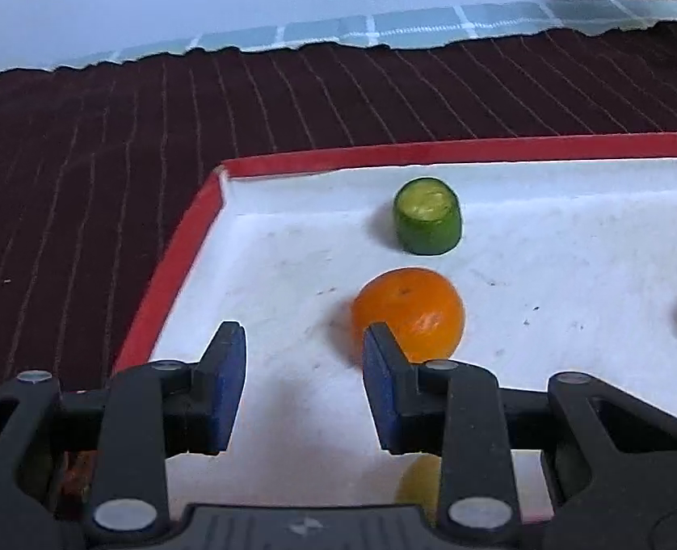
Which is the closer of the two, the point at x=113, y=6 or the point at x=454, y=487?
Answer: The point at x=454, y=487.
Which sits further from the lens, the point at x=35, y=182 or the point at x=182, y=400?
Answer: The point at x=35, y=182.
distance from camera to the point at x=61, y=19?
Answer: Approximately 84.6 centimeters.
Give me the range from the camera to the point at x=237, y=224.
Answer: Approximately 31.0 centimeters.
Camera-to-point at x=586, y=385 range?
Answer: Approximately 9.5 centimeters.
